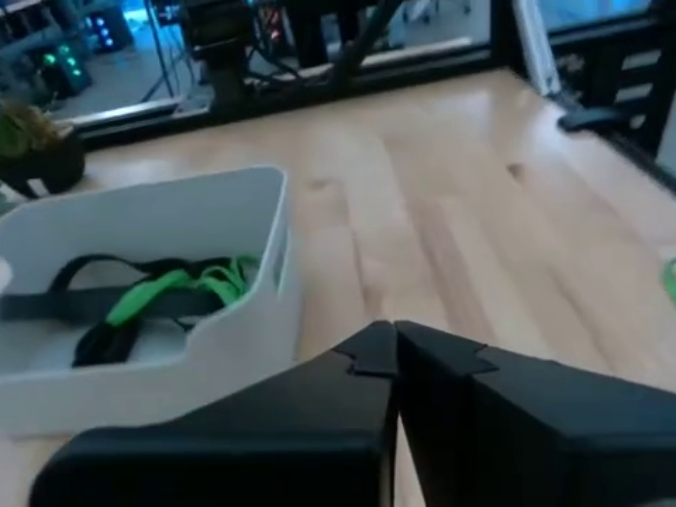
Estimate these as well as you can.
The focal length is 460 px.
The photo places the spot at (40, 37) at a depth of 369.1 centimetres.
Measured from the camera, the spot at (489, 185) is 37.4 centimetres away.
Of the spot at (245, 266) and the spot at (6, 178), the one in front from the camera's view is the spot at (245, 266).
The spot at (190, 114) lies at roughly 60.2 centimetres from the camera.
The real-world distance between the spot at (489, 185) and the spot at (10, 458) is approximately 37.0 centimetres.
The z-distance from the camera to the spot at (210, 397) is 22.3 centimetres.
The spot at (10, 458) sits 25.0 centimetres from the camera.
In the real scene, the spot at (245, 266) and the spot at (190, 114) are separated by 35.8 centimetres, point to point.
